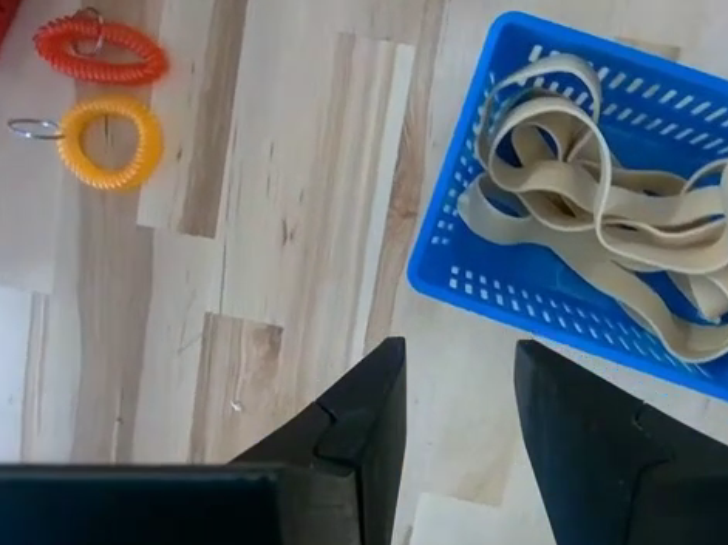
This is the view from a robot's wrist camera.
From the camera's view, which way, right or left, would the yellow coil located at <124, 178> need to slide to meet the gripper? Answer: right
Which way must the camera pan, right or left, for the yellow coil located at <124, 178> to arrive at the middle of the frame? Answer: left
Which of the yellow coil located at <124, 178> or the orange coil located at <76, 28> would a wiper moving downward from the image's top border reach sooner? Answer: the orange coil
